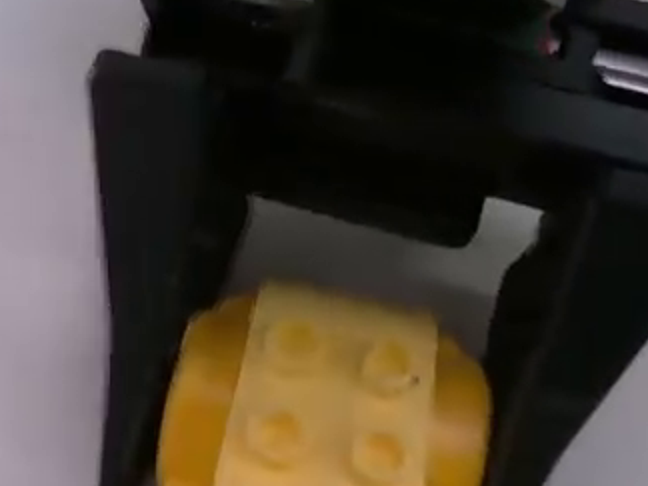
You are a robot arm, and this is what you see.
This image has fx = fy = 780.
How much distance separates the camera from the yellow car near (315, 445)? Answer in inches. 4.8
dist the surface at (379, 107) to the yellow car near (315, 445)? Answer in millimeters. 53
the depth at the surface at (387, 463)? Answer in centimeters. 12.1
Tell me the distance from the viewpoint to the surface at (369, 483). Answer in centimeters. 11.8
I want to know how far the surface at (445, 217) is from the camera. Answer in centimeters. 17.0
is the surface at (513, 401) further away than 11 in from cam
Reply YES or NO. NO.
